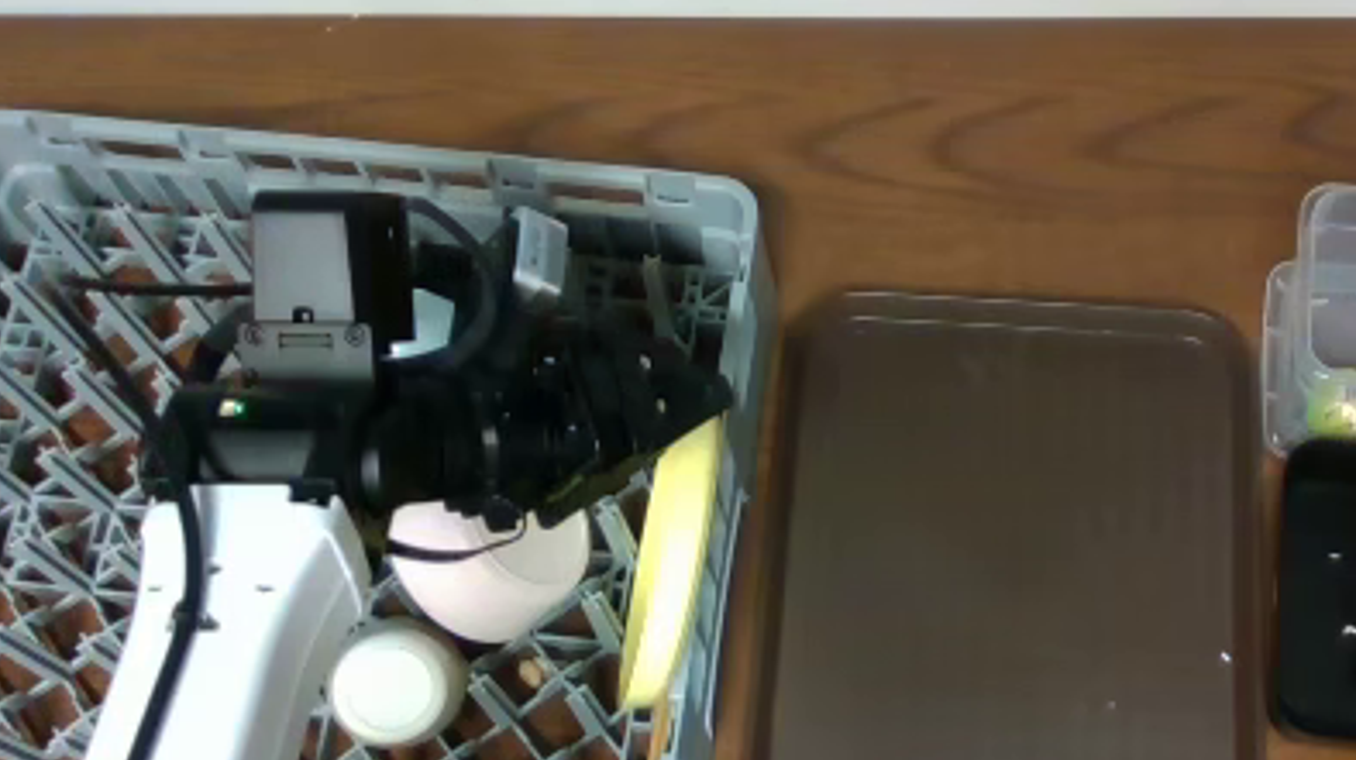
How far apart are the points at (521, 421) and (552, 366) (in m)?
0.03
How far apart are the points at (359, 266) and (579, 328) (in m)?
0.10
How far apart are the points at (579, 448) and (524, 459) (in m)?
0.03
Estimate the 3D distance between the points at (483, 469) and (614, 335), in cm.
8.2
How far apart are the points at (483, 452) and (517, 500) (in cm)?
5.5
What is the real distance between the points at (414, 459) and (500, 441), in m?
0.06
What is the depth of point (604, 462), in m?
0.69
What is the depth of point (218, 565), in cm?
51.0
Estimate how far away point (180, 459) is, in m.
0.54
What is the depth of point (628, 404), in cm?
67.6
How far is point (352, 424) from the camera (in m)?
0.55
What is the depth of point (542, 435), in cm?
67.6
